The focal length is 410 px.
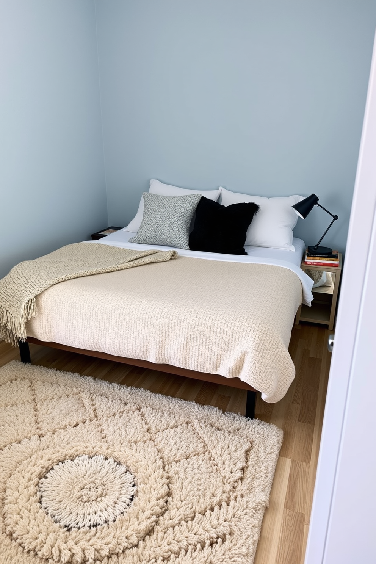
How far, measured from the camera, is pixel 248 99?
324 cm

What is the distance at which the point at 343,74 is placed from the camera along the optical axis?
2963 millimetres

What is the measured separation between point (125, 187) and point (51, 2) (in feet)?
4.84

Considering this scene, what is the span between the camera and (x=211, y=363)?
1933 mm

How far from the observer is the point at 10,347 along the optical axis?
2.79m

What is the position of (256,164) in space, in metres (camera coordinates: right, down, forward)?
(0.55, -0.95, 3.36)

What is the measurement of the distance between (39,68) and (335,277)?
2.57 m

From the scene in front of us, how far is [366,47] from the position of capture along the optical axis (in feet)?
9.45

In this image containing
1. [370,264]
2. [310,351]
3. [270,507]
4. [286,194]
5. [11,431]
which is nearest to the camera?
[370,264]

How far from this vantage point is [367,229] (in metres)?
0.72

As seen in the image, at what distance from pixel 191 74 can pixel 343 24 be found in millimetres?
1150

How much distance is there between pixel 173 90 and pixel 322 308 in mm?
2148

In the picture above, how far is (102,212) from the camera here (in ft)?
12.8

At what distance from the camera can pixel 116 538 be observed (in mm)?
1438

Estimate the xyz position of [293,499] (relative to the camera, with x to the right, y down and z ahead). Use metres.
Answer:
(0.41, 0.86, 1.62)

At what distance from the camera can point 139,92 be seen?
3.51m

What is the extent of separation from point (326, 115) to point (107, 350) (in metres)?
2.35

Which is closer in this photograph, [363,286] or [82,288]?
[363,286]

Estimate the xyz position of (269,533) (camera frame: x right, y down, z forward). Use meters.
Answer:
(0.29, 0.91, 1.49)

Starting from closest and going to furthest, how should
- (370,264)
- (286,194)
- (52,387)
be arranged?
(370,264)
(52,387)
(286,194)

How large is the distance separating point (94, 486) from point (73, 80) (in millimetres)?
2968

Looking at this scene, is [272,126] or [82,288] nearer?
[82,288]

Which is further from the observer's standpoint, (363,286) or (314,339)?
(314,339)
